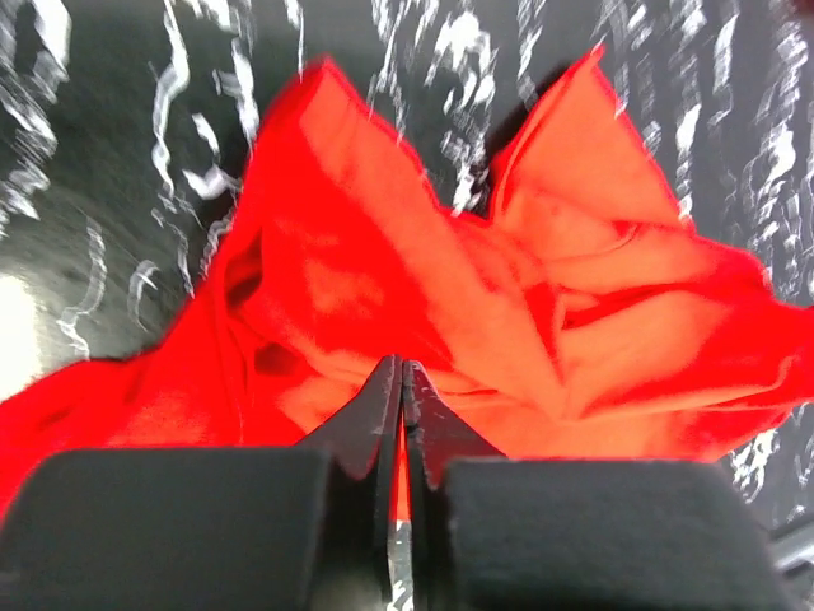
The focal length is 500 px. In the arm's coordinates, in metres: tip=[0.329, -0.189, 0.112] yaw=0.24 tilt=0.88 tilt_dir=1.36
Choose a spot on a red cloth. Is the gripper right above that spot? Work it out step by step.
Red cloth: pixel (586, 330)
Spot straight below the gripper: (328, 340)
Offset right in the image ≈ 0.158 m
Offset up in the image ≈ -0.005 m (as if seen from straight overhead; perspective puts the point's pixel above the landing spot)
Image right, in the arm's axes = (cos(yaw), sin(yaw)) = (cos(0.24), sin(0.24)) = (0.971, 0.238)
Image up, in the arm's axes = (-sin(yaw), cos(yaw)) = (-0.238, 0.971)
Move = offset right · image right + offset up · image up = 0.158 · (0.971, 0.238) + (-0.005) · (-0.238, 0.971) = (0.155, 0.033) m
New position = tip + move = (0.329, -0.189) + (0.155, 0.033) = (0.484, -0.156) m
Distance to move = √(0.155² + 0.033²) = 0.158 m
Lined up (within 0.02 m)? 0.158 ≥ 0.02, so no
